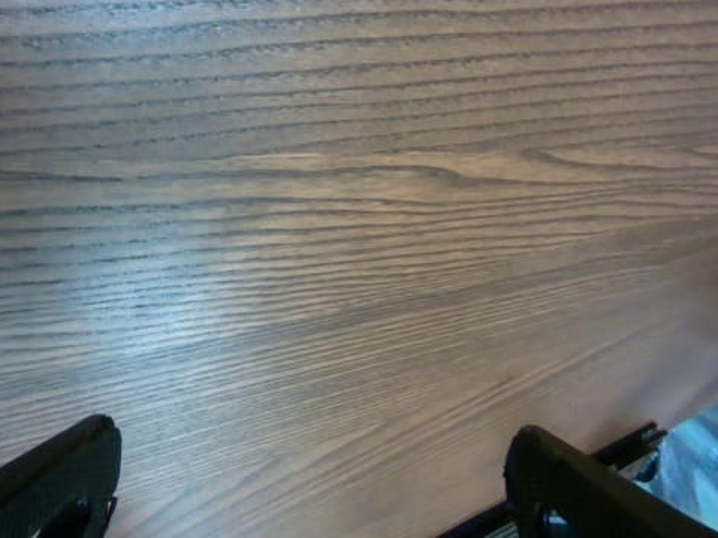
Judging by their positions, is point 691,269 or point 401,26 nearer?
point 401,26

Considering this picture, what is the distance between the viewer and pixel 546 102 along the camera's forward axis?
0.216 m

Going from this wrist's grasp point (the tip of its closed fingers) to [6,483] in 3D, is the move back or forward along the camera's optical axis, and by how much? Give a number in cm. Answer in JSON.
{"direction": "back", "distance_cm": 3.4}

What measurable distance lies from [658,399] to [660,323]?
20.4cm

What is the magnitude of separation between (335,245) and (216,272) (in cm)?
4.9

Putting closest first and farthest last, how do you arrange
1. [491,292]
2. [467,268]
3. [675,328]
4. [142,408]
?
[142,408] → [467,268] → [491,292] → [675,328]

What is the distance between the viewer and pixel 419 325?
254 millimetres

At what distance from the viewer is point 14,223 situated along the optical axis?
12.3cm

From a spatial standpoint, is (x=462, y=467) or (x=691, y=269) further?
(x=691, y=269)

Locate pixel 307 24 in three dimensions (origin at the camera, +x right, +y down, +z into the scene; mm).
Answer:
(-15, -71, 140)

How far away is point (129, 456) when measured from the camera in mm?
192

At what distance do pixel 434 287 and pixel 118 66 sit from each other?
17.0 cm

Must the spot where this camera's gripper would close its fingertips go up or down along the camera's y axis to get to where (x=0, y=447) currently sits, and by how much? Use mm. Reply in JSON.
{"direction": "down", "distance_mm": 28}

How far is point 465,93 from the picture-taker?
0.616ft

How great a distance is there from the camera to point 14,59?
10.6 cm

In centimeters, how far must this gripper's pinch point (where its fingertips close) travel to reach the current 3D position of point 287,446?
16.7

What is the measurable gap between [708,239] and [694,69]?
0.196 metres

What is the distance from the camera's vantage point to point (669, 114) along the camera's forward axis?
0.275m

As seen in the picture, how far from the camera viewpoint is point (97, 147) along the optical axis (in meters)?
0.126

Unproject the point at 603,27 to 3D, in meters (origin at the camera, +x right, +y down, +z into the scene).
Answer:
(0.101, -0.101, 0.210)

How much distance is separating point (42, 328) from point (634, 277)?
1.233 feet

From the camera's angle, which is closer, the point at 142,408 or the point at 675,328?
the point at 142,408

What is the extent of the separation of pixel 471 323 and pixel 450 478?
0.178 metres

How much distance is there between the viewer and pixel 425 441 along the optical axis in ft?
1.090

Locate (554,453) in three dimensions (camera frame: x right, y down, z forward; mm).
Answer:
(32, 30, 82)

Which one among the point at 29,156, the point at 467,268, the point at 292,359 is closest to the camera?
the point at 29,156

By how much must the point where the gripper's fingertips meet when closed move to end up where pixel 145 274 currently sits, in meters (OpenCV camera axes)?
(-0.060, -0.032, 0.059)
